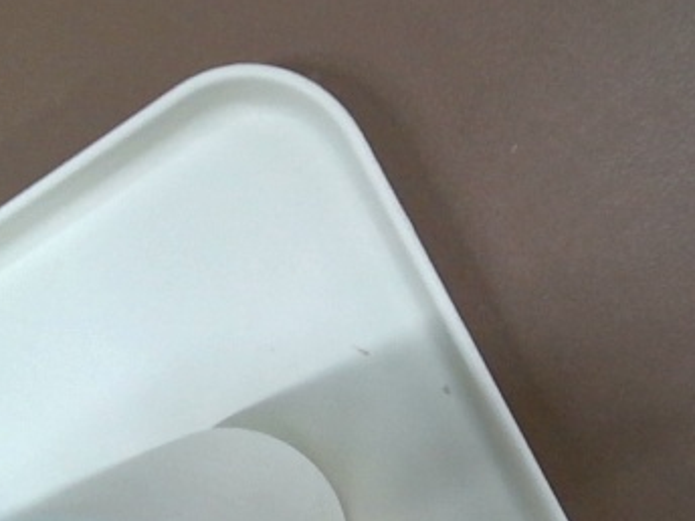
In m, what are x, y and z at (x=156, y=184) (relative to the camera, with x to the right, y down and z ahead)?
(-0.049, -0.019, 0.209)

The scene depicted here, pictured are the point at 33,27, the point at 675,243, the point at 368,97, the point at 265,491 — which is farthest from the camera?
the point at 33,27

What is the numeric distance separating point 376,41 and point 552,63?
43 mm

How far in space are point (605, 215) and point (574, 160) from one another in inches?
0.58

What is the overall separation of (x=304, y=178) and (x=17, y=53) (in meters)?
0.092

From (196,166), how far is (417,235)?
2.34 inches

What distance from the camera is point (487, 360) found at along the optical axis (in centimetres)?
18.9

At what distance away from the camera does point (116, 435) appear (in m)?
0.212

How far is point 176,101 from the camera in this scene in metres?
0.200

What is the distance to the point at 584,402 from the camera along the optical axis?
0.182m

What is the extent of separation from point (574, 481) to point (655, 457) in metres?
0.020

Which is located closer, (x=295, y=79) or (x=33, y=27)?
(x=295, y=79)

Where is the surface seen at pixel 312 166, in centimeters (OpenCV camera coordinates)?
(-0.8, -2.3, 19.7)

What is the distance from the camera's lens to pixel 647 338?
179 millimetres

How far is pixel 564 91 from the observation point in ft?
0.608

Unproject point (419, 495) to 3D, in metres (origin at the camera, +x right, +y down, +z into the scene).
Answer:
(0.018, 0.059, 0.189)

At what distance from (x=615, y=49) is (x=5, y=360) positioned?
0.590 feet

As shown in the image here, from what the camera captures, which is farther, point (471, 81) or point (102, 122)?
point (102, 122)

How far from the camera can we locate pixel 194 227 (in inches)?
8.11

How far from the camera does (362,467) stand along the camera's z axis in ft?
0.635

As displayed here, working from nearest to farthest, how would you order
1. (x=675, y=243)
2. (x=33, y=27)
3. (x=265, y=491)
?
(x=265, y=491)
(x=675, y=243)
(x=33, y=27)

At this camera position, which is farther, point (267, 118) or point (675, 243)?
point (267, 118)

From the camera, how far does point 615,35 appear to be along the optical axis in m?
0.182
